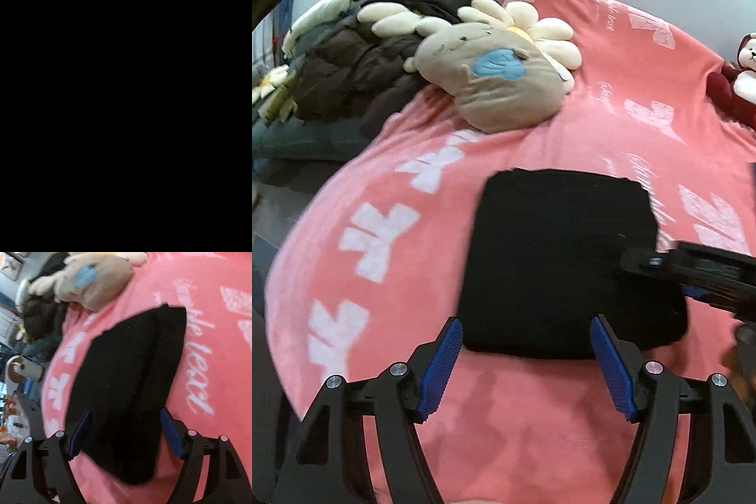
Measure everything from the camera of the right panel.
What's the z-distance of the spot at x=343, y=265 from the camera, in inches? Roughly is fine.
10
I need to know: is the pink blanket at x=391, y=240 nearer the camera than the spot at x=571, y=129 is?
yes
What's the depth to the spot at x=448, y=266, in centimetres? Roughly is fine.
26
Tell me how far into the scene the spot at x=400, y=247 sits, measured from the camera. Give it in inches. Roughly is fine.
11
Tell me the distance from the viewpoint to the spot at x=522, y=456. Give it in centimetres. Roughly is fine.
14
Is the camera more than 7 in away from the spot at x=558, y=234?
yes
